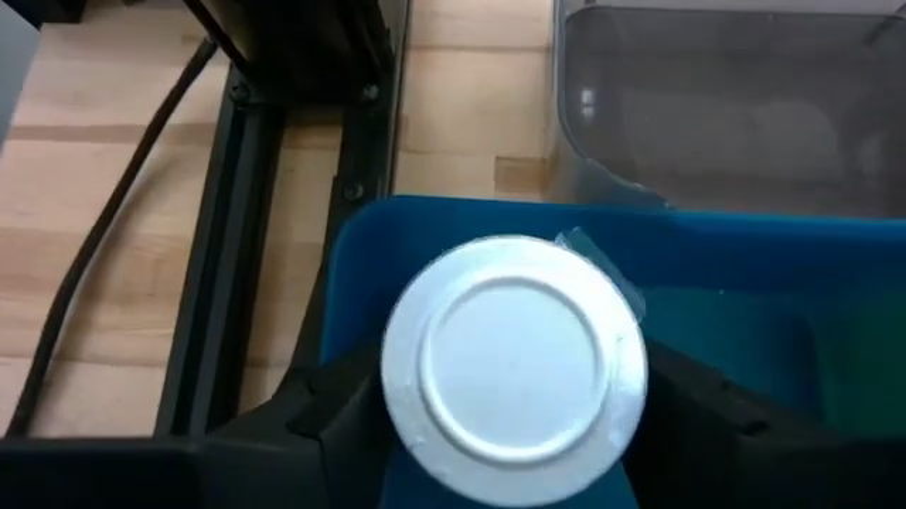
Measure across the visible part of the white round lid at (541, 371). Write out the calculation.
Actual size ~ 4.4 cm
Opposite edges: (381, 371), (646, 371)
Size in the image = 646 - 381 = 265 px
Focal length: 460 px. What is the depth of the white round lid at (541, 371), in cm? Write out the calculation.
Distance = focal length * actual size / size in the image = 460 * 4.4 / 265 = 7.6 cm
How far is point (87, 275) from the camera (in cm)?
21.0
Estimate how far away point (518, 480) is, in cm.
7.2
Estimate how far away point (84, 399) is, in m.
0.198
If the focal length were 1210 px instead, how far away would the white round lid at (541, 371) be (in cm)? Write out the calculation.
Distance = focal length * actual size / size in the image = 1210 * 4.4 / 265 = 20.1 cm
